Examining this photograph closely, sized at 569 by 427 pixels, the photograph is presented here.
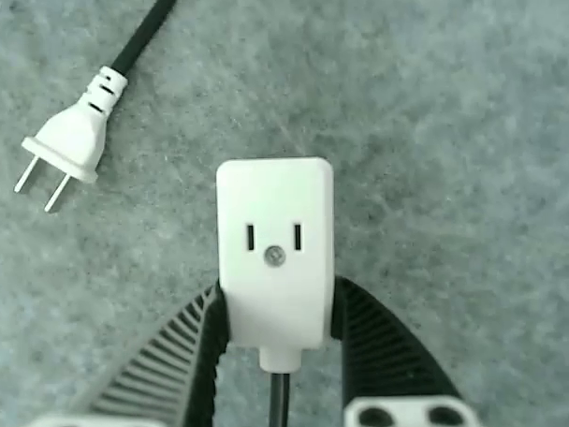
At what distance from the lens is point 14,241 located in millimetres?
153

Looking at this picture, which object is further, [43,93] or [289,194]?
[43,93]

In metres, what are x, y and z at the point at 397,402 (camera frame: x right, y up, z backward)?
(0.020, -0.034, -0.076)

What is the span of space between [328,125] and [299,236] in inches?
2.35

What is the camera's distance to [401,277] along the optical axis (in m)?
0.155

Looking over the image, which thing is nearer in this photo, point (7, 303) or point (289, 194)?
point (289, 194)

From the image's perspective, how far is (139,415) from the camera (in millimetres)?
77

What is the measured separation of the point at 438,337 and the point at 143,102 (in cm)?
13.7

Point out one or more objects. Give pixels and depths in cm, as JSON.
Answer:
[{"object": "white rectangular two-slot outlet socket", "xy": [274, 226], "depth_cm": 11.0}, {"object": "grey carpet", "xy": [455, 132], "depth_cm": 15.5}]

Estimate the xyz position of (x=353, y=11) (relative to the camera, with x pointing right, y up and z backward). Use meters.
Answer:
(0.025, 0.073, -0.154)

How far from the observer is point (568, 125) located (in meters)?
0.155

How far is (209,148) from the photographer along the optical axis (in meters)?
0.154

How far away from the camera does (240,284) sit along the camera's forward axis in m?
0.112

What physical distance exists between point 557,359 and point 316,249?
0.112 metres

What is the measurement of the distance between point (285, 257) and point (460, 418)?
0.176 feet

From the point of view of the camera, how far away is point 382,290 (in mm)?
155

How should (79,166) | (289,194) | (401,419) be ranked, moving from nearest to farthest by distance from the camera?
1. (401,419)
2. (289,194)
3. (79,166)

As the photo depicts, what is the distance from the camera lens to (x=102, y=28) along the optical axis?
15.4cm
